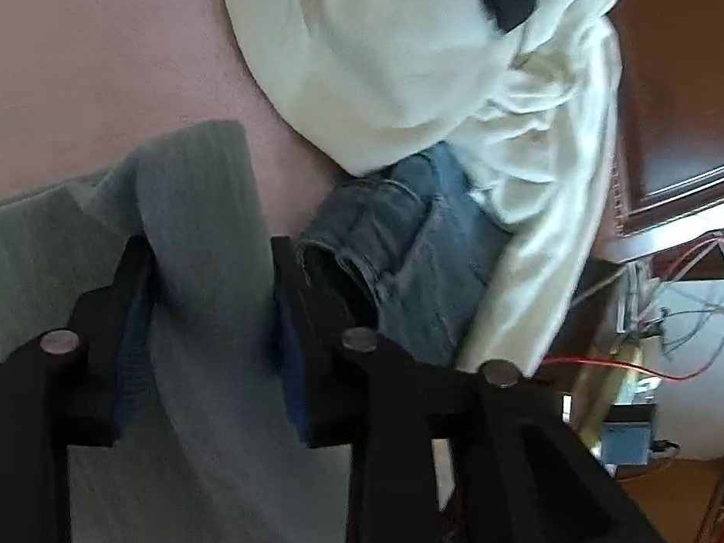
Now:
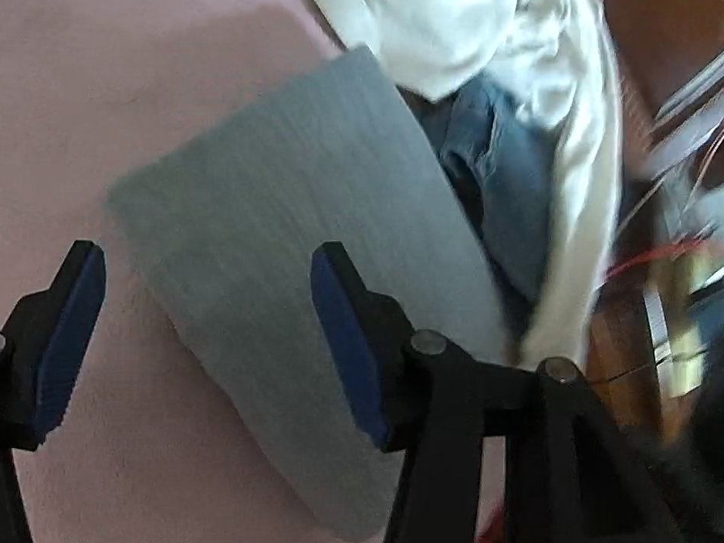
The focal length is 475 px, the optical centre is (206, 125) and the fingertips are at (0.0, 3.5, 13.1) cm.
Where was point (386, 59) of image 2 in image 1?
[303, 105]
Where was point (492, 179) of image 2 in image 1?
[404, 291]
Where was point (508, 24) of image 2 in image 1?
[493, 84]
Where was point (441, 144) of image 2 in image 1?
[341, 240]
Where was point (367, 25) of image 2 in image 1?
[293, 51]
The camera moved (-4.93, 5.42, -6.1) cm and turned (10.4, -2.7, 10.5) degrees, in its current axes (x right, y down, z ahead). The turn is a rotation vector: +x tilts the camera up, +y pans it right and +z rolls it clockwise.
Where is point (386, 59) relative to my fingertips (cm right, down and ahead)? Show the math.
Match in image 1: (303, 105)
Lens distortion: small
With the camera's turn undone = (303, 105) rotated by (-10.4, 2.7, -10.5) degrees = (330, 172)
Shift in y = 172 − 59 = 113 px
Pixels from centre = 172 − 125 = 47 px
Depth = (focal length × move down − pixels from centre × move ahead) / shift = (475 × 5.42 − 47 × (-6.1)) / 113 = (2574.5 − (-286.7)) / 113 = 2861.2 / 113 = 25.3 cm
Right of the camera ≈ 10.1 cm
Down from the camera ≈ -3.7 cm
From the fingertips = (right, down, depth) − fingertips = (10.1, -3.7, 25.3) − (0.0, 3.5, 13.1) = (10.1, -7.2, 12.2) cm
Between the fingers? no
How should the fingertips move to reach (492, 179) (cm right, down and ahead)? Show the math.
Match in image 1: (404, 291)
Lens distortion: significant, but it mostly cancels in the depth
With the camera's turn undone = (404, 291) rotated by (-10.4, 2.7, -10.5) degrees = (486, 354)
Shift in y = 354 − 179 = 175 px
Pixels from centre = 354 − 125 = 229 px
Depth = (focal length × move down − pixels from centre × move ahead) / shift = (475 × 5.42 − 229 × (-6.1)) / 175 = (2574.5 − (-1396.9)) / 175 = 3971.4 / 175 = 22.7 cm
Right of the camera ≈ 15.8 cm
Down from the camera ≈ 3.0 cm
From the fingertips = (right, down, depth) − fingertips = (15.8, 3.0, 22.7) − (0.0, 3.5, 13.1) = (15.8, -0.5, 9.6) cm
Between the fingers? no
